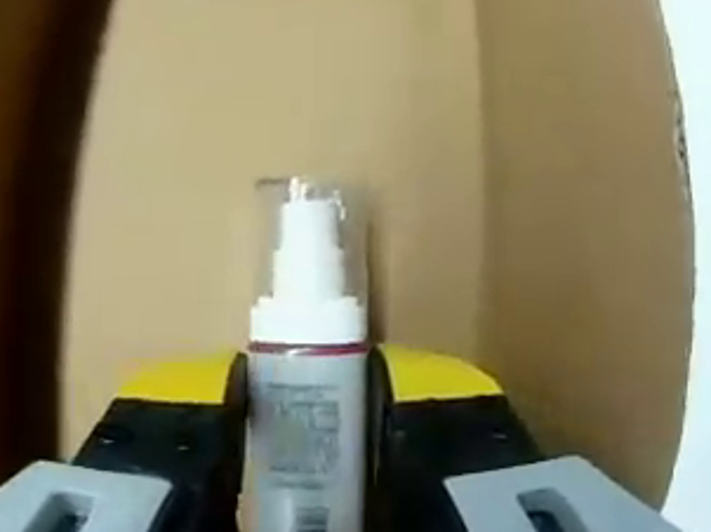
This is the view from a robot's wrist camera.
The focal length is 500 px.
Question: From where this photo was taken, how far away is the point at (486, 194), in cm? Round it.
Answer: 15 centimetres or so.

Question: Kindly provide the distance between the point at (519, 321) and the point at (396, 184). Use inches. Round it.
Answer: Best guess: 2 inches.

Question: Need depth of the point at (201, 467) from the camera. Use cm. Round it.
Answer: Looks like 7 centimetres.

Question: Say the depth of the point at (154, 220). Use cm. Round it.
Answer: Estimated at 14 centimetres.

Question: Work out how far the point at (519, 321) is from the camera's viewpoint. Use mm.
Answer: Roughly 121 millimetres.

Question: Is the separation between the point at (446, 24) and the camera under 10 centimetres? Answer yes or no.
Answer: no

